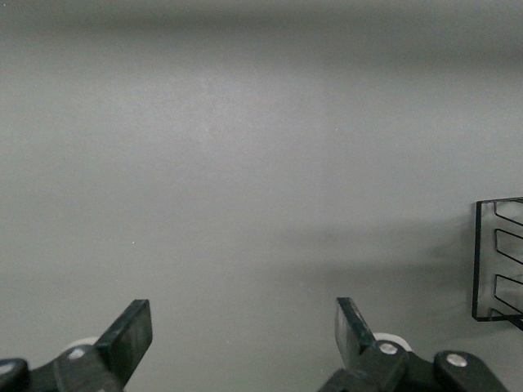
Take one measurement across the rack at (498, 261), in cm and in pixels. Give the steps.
True size ~ 22.9 cm
Edge pixels: (497, 199), (497, 320)
Apparent size = 320 - 199 = 121 px
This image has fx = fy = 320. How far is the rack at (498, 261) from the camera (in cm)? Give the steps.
Depth = focal length * true size / apparent size = 320 * 22.9 / 121 = 60.6 cm
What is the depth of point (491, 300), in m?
0.588
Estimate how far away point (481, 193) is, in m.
0.564
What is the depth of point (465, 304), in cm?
59.3
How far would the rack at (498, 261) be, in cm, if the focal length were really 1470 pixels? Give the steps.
Depth = focal length * true size / apparent size = 1470 * 22.9 / 121 = 278.2 cm
